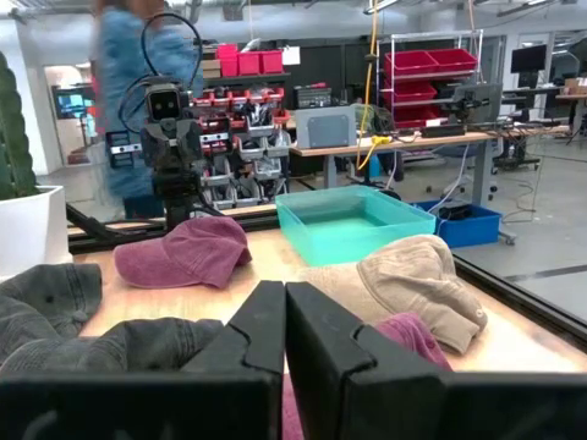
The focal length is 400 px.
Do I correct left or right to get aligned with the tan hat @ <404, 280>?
Right
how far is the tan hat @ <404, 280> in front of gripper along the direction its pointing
Roughly 27.7 cm
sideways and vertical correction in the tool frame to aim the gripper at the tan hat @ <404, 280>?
Right by 15.7 cm; down by 14.9 cm
